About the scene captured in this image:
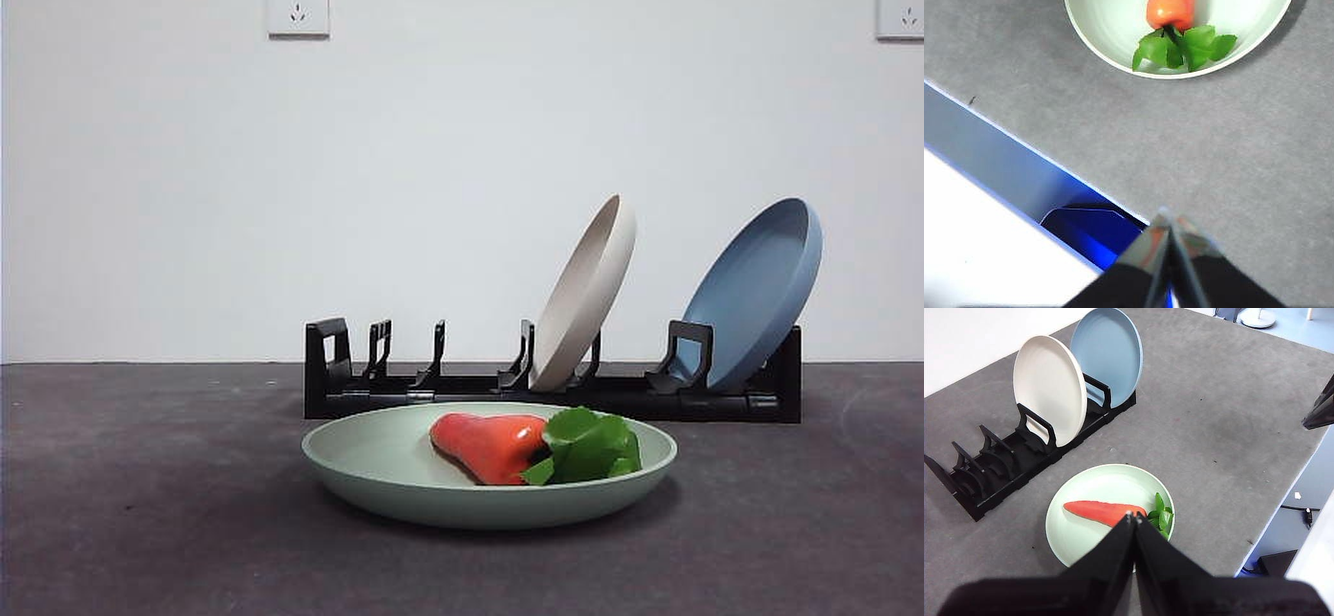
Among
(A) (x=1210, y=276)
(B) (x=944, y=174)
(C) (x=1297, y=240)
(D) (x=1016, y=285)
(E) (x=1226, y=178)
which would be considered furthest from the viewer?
(B) (x=944, y=174)

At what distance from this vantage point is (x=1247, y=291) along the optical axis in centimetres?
8.5

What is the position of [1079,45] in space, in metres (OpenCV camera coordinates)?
(-0.044, -0.097, 0.388)

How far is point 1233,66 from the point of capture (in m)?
0.35

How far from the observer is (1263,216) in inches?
12.43

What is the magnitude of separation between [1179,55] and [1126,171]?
0.10m

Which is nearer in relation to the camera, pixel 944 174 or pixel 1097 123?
pixel 1097 123

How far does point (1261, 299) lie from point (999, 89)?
14.01 inches

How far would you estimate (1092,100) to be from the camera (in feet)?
1.22

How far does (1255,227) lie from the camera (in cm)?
31.5

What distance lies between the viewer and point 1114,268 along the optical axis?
0.314 ft

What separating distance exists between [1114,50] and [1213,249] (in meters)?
0.28

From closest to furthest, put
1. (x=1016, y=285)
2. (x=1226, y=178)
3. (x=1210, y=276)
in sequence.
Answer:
(x=1210, y=276) < (x=1226, y=178) < (x=1016, y=285)

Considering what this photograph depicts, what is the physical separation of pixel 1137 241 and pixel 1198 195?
0.23 meters

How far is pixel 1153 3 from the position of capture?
33.7cm

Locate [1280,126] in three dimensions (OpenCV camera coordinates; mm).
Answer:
(118, -21, 326)

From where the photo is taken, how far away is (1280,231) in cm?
31.0

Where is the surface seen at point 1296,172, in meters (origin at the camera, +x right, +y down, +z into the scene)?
(0.126, 0.014, 0.315)

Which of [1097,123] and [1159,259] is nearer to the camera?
[1159,259]

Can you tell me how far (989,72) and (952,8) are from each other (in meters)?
0.08

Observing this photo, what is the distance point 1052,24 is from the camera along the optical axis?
1.309 feet

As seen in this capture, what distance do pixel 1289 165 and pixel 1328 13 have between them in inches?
5.14

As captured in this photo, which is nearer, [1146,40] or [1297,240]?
[1297,240]
